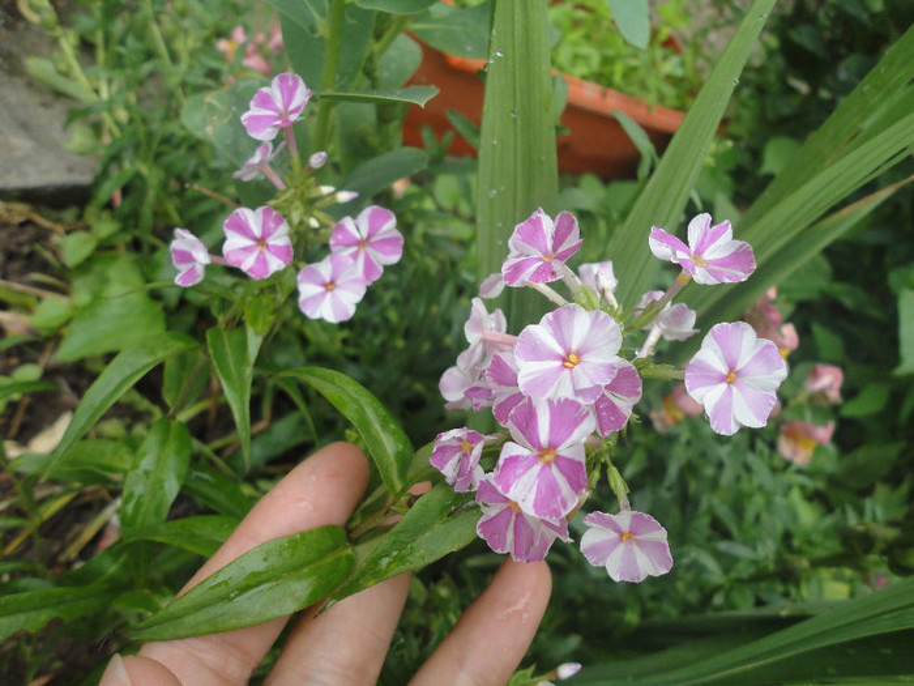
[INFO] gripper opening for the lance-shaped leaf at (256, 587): 0.6 inches
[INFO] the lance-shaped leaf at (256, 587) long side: 2.1 inches
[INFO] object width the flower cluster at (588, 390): 3.1 inches
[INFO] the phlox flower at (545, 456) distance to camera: 6.8 inches
